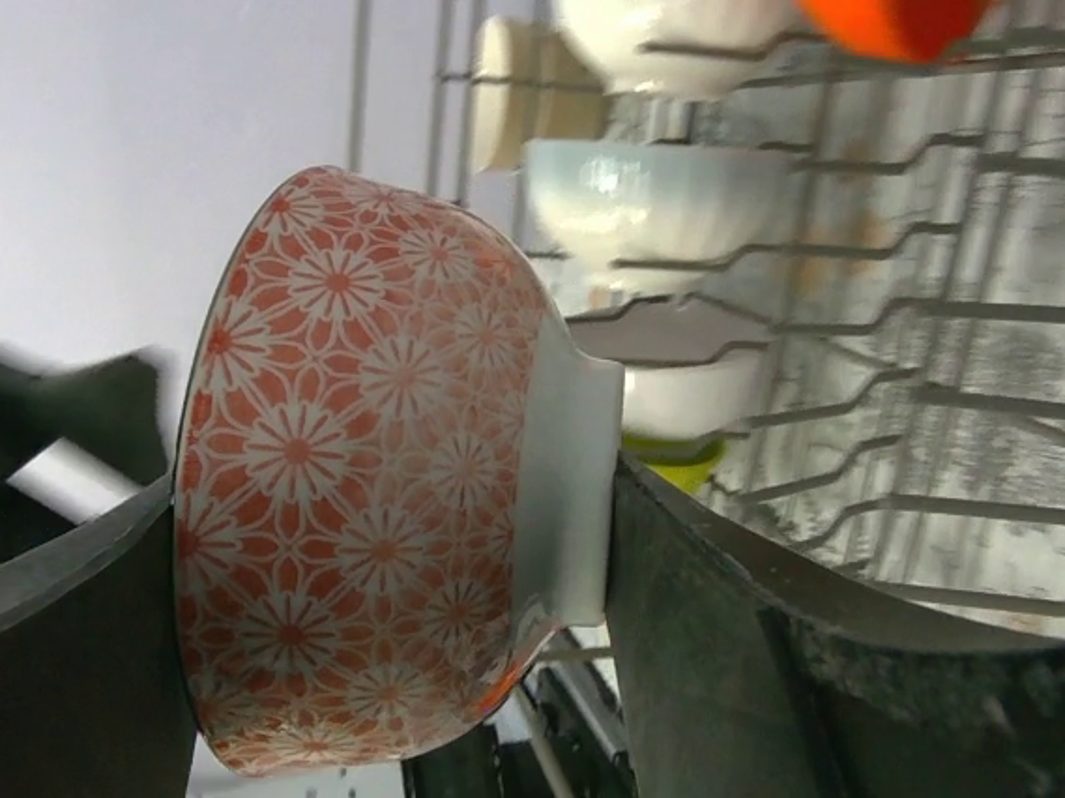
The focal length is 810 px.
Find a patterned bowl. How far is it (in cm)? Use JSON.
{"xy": [399, 437], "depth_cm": 10.7}
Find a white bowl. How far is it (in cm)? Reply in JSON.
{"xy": [631, 203], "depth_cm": 32.8}
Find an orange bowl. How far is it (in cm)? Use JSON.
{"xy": [889, 12], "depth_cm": 23.7}
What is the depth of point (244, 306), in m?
0.111
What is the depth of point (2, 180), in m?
0.715
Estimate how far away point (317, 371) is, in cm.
10.8
